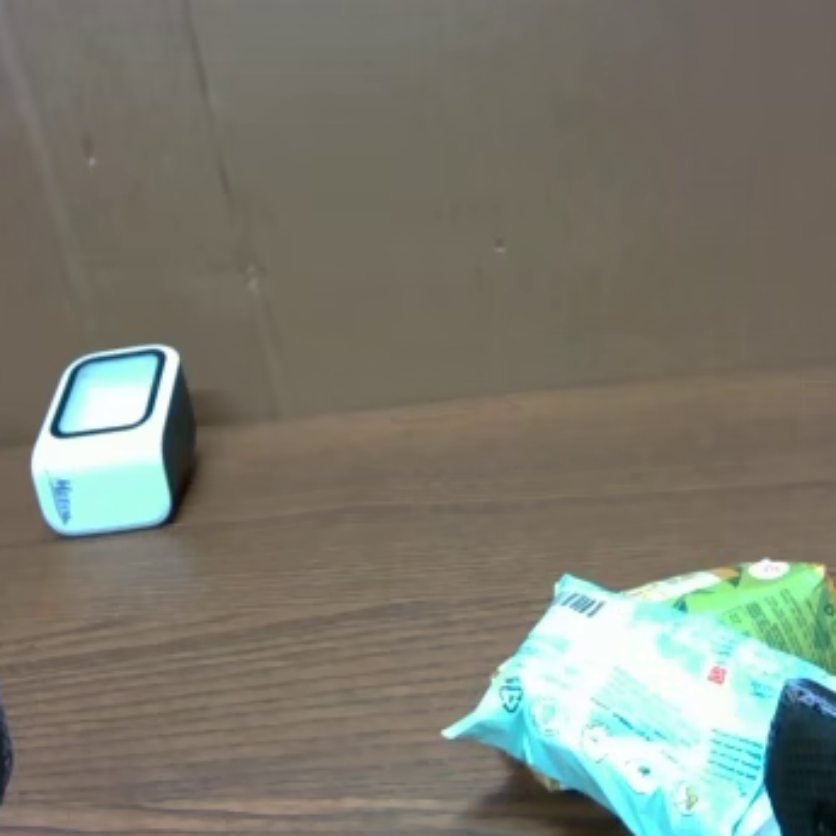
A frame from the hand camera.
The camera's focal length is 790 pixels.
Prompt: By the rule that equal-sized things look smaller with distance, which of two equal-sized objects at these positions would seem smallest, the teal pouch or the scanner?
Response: the scanner

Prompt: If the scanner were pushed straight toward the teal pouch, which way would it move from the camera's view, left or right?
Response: right

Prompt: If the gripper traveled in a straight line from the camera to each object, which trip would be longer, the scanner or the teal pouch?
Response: the scanner

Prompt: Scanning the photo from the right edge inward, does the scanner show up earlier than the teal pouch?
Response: no

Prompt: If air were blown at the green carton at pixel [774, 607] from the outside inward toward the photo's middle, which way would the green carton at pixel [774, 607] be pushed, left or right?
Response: left

